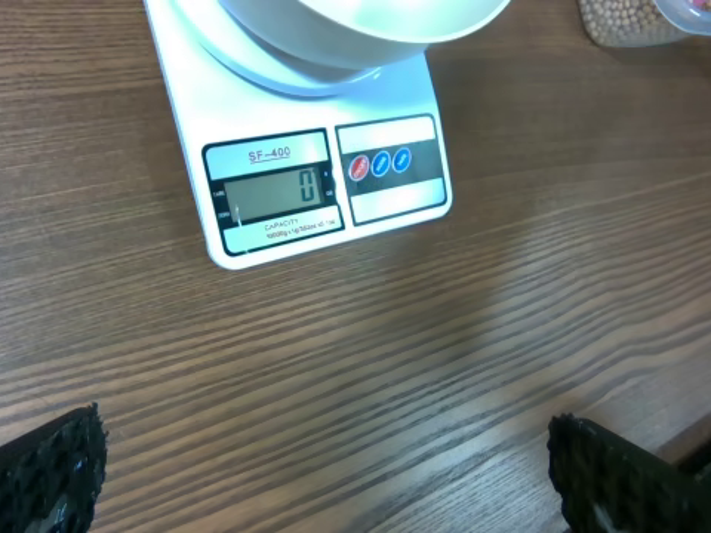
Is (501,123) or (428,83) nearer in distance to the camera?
(428,83)

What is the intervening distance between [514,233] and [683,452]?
0.831ft

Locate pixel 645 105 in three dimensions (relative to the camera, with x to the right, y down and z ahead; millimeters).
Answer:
(247, -137, 416)

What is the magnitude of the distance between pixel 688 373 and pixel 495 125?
0.914 feet

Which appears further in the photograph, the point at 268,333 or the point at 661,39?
the point at 661,39

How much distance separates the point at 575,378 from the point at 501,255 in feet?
0.366

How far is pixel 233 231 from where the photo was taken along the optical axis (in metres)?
0.234

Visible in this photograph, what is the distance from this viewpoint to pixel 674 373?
0.409 metres

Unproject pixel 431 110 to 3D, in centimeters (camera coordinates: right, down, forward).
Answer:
(4.5, -9.3, 28.8)

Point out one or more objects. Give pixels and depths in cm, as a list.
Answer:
- display [282, 193]: 24.5 cm

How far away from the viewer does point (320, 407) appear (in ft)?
0.874

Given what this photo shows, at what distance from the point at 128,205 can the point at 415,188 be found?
0.513 ft

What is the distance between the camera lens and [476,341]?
318 mm

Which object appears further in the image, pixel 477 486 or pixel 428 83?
pixel 477 486

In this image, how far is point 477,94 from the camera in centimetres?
33.3

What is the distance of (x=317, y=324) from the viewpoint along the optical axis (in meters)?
0.269

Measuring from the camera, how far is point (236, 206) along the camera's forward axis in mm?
234

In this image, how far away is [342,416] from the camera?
0.272 meters
